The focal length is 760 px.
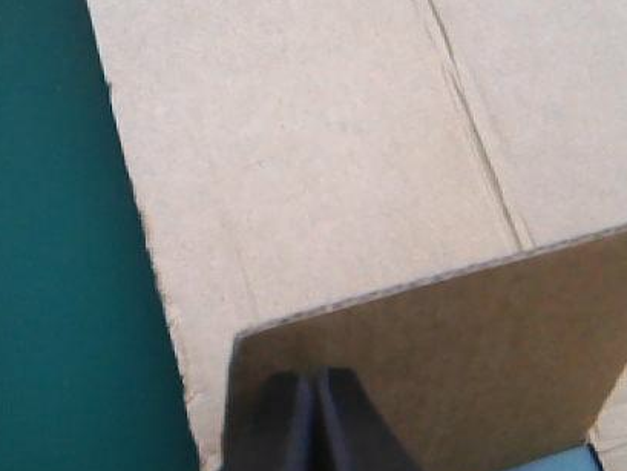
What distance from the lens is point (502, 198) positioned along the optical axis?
21.9cm

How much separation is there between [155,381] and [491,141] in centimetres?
12.0

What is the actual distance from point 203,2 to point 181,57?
0.020 metres

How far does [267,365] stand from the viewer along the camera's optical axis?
0.368ft

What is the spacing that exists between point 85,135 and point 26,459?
10.0cm

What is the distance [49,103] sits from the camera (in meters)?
0.247

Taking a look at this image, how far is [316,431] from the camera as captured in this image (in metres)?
0.100

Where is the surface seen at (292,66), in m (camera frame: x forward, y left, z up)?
(0.237, 0.007, 0.053)

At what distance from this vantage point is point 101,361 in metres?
0.224

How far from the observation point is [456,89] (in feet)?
0.749

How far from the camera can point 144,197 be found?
0.233 m

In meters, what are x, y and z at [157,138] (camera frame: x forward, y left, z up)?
(0.237, 0.049, 0.030)

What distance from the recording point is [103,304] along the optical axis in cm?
22.8

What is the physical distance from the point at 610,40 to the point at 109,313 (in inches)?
6.67

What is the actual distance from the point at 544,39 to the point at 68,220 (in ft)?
0.511

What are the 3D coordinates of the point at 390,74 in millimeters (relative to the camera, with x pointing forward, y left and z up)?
(232, -23, 49)

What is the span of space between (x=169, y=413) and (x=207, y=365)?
0.018 metres

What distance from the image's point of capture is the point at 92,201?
0.777ft
